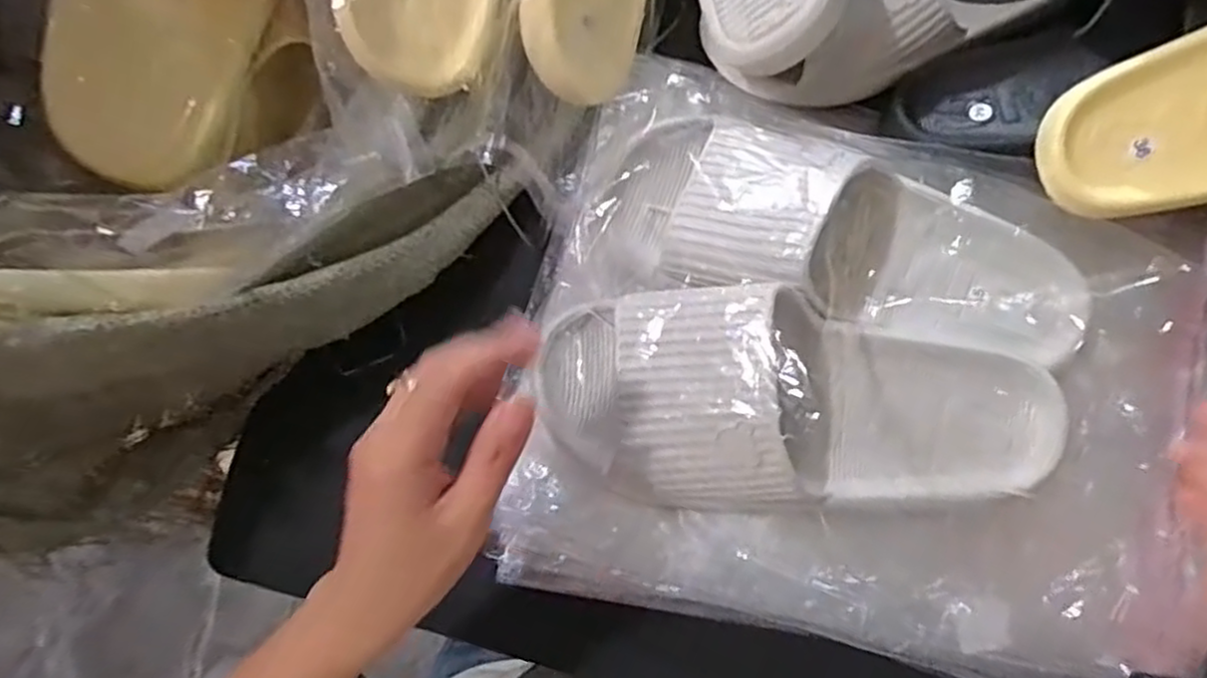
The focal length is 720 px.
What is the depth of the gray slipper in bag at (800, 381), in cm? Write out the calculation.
Edge pixels: (535, 394), (1062, 394)
True span ≈ 27.2 cm
Span in pixels = 1062 − 535 = 527 px
Depth = focal length × true span ÷ span in pixels = 720 × 27.2 ÷ 527 = 37.2 cm
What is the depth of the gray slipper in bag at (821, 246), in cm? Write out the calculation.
Edge pixels: (603, 199), (1090, 297)
True span ≈ 26.8 cm
Span in pixels = √((1090 − 603)² + (297 − 199)²) = 497 px
Depth = focal length × true span ÷ span in pixels = 720 × 26.8 ÷ 497 = 38.8 cm
